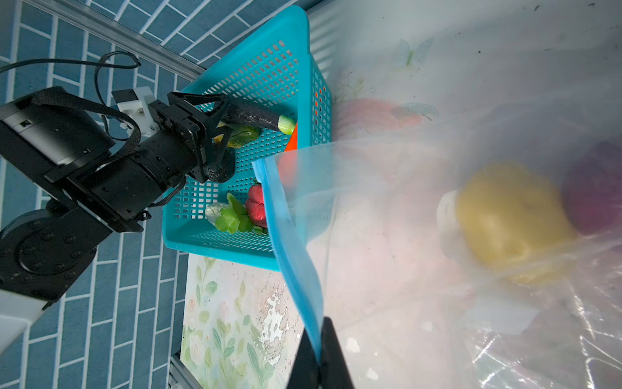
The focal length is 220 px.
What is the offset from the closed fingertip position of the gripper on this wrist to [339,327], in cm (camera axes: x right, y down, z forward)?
(3.3, 10.5, 20.0)

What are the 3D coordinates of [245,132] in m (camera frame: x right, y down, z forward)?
(-0.124, -0.117, 0.384)

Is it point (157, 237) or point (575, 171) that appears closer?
point (575, 171)

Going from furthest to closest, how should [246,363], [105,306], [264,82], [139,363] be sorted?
[139,363], [105,306], [246,363], [264,82]

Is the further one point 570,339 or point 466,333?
point 466,333

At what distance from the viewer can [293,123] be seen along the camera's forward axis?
0.999 feet

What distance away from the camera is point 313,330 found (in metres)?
0.082

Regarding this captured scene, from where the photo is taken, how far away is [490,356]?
0.205 meters

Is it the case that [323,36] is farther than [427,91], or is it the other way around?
[323,36]

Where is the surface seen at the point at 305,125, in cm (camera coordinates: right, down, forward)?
(-1.1, -7.5, 22.6)

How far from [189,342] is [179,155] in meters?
0.500

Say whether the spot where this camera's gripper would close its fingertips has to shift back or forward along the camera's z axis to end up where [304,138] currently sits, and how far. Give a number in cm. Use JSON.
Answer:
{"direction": "forward", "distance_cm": 13.1}

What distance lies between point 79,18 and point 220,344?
66.9 cm

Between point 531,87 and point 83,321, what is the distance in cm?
80.8

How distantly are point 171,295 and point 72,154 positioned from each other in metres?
0.524

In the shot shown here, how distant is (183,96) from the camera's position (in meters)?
0.289

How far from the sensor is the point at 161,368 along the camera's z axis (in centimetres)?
58.7

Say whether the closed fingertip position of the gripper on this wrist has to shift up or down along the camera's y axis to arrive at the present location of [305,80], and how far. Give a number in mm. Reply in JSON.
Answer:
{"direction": "up", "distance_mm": 171}

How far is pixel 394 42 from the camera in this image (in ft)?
0.902

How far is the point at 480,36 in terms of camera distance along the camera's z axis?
0.222m

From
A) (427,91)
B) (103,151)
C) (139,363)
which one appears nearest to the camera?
(103,151)

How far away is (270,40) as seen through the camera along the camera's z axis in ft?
0.885

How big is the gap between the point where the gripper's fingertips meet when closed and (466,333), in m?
0.205

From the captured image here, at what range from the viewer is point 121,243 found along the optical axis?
19.96 inches

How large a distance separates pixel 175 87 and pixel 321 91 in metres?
0.502

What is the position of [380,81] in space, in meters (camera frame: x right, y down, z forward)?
(0.083, -0.148, 0.283)

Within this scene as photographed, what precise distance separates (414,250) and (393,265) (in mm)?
31
